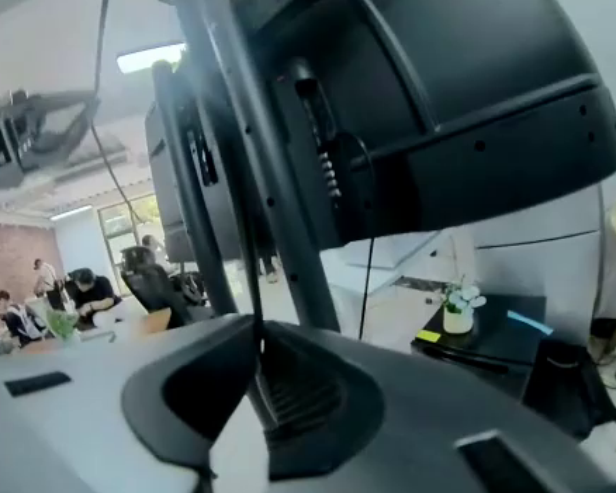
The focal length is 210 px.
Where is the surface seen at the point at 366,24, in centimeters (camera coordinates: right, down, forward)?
(10.8, -31.6, 21.5)

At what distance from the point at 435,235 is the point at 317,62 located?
0.842 metres

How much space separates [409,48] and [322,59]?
0.438ft

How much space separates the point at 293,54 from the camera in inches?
10.23

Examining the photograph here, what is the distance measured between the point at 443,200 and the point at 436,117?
0.106 metres

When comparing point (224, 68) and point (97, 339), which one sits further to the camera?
point (97, 339)

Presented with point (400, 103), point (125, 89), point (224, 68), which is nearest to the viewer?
point (224, 68)

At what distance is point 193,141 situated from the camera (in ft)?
1.222

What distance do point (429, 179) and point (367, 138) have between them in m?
0.102

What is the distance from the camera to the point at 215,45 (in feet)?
0.650

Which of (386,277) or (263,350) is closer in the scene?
(263,350)

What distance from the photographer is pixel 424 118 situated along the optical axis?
9.31 inches

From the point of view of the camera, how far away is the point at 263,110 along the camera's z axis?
0.220m

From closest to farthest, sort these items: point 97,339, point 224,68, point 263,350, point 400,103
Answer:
point 263,350 → point 224,68 → point 400,103 → point 97,339

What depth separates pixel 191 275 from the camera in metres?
2.220

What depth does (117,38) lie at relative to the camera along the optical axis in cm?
76.7

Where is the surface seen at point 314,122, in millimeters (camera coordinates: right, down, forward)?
(16, -188, 294)

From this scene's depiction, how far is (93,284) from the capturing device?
171.5cm

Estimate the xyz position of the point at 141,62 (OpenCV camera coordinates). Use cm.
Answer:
(-120.0, -136.1, 89.2)

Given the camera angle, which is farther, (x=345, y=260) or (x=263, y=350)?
(x=345, y=260)

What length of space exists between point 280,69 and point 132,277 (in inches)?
59.35

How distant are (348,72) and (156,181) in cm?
75.8

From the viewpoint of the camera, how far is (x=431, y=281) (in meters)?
1.838
